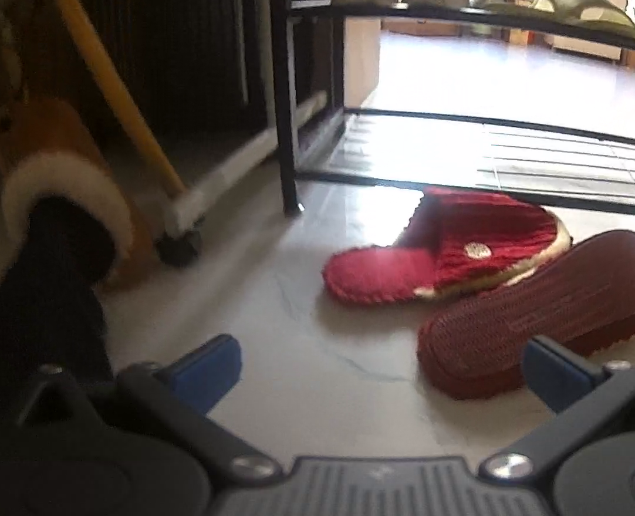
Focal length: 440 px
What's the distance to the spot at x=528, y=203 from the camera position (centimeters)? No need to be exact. Maybe 47 cm.
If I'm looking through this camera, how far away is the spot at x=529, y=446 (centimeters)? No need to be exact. The spot at x=529, y=446 sits about 6 cm away.
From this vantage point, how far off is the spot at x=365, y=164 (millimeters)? Its depth is about 675 mm.
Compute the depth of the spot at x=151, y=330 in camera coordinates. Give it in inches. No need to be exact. Approximately 16 in.
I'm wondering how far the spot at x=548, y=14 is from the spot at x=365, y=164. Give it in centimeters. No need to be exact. Roughly 37 cm in a straight line.
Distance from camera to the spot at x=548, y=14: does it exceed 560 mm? No.
